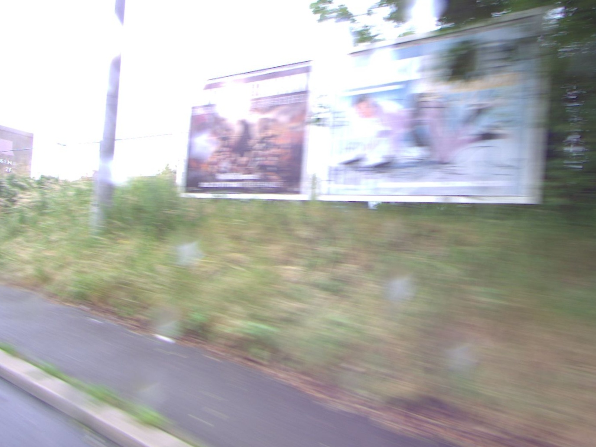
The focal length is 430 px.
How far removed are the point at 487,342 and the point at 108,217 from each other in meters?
7.26

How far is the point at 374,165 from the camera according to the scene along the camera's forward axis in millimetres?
7785

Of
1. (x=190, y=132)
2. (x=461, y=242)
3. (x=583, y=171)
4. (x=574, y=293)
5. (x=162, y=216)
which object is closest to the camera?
(x=574, y=293)

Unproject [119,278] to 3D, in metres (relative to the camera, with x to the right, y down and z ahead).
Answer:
(-2.80, 0.84, 6.84)

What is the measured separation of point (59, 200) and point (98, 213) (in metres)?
2.79

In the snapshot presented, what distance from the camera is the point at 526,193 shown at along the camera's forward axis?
6.30m

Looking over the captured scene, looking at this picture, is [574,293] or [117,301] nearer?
[574,293]

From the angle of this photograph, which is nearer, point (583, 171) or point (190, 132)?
point (583, 171)

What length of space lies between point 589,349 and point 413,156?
4.23m

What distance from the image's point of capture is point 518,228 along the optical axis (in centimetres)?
573

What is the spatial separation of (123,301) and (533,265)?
18.6 feet

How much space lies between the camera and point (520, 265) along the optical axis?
5371 mm

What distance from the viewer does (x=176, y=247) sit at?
24.1ft

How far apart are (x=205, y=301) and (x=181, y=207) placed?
4.63 m

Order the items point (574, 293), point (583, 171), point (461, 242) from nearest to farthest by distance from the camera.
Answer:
point (574, 293) < point (461, 242) < point (583, 171)

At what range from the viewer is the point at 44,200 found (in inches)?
425

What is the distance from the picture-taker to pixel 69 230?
903cm

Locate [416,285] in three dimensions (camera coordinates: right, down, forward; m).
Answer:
(1.55, 0.79, 5.49)

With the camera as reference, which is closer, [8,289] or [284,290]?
[284,290]

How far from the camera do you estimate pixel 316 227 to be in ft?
24.9

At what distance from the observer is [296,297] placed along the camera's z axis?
580 cm

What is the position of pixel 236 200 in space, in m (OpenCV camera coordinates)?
(-1.35, -0.47, 9.54)

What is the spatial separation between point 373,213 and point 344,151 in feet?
4.48
